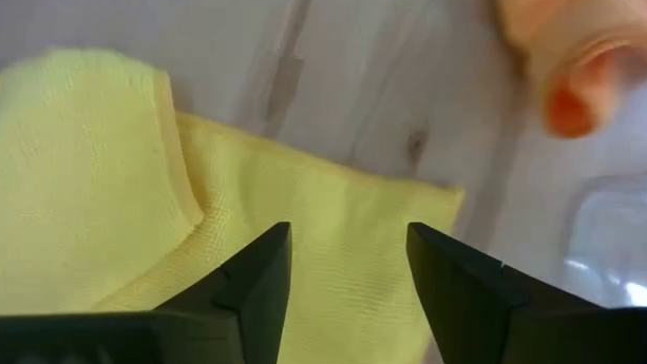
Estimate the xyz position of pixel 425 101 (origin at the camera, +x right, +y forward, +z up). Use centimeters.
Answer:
(4.8, 15.9, 3.7)

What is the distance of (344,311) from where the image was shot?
15.3cm

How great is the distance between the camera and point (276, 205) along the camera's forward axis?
0.497 feet

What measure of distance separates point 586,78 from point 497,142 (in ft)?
0.165

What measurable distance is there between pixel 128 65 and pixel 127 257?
81mm

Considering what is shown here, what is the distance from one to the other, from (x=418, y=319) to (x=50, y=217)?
6.48 inches

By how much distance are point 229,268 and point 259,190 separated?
0.263 ft

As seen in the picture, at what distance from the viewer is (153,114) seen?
0.145 m

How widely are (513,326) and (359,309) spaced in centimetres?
10.1

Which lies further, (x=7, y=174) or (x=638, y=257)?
(x=638, y=257)

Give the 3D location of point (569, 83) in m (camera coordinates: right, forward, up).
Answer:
(0.084, 0.115, 0.033)

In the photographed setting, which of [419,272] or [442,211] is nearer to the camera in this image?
[419,272]

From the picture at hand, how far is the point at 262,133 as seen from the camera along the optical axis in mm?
152

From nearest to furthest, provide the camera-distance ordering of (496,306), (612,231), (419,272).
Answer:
1. (496,306)
2. (419,272)
3. (612,231)

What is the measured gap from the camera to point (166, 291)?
0.481ft

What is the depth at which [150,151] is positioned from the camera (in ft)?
0.483

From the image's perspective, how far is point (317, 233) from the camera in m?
0.153

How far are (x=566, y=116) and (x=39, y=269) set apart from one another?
21.3 cm

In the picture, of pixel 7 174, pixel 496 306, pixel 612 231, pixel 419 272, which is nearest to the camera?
pixel 496 306

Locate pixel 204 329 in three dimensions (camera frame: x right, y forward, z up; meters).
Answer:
(-0.015, 0.043, -0.018)

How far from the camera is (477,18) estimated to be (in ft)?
0.533

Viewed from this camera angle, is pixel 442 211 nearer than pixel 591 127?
No

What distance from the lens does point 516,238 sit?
0.161 metres
